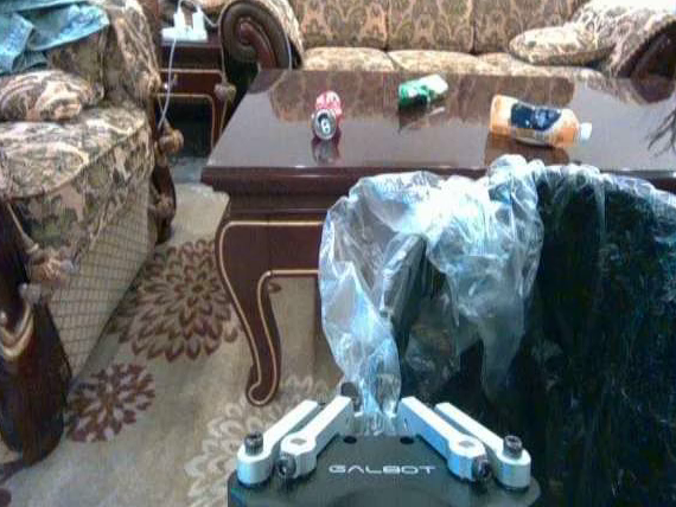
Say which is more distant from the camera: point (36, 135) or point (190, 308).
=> point (190, 308)
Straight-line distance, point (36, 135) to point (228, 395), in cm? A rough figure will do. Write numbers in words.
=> seventy-one centimetres
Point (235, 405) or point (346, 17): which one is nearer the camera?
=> point (235, 405)
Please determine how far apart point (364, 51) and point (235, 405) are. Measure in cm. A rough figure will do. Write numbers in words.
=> one hundred seventy-one centimetres
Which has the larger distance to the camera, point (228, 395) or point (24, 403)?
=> point (228, 395)
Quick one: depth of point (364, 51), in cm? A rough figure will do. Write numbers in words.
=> two hundred twenty-one centimetres
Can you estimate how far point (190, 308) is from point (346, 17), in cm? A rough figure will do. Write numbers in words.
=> one hundred sixty-five centimetres
